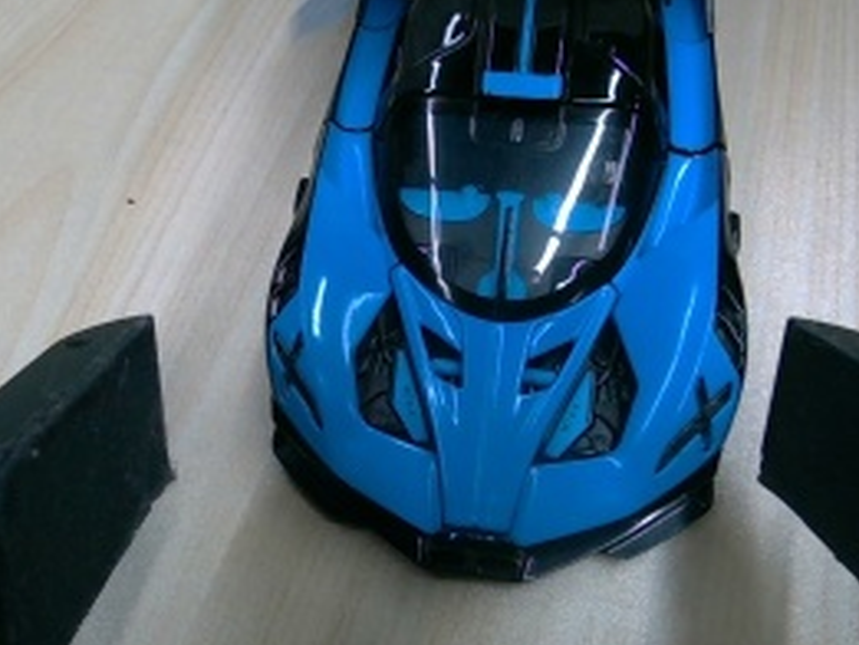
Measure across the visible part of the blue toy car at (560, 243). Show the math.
Actual span: about 6.4 cm
Edges: (284, 243), (735, 243)
Span in the image = 735 - 284 = 451 px
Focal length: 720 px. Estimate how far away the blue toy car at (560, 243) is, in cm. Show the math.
Depth = focal length * actual span / span in the image = 720 * 6.4 / 451 = 10.2 cm
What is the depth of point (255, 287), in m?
0.132
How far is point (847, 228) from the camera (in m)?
0.128
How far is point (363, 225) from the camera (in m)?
0.107
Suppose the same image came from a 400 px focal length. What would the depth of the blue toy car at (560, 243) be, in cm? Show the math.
Depth = focal length * actual span / span in the image = 400 * 6.4 / 451 = 5.7 cm
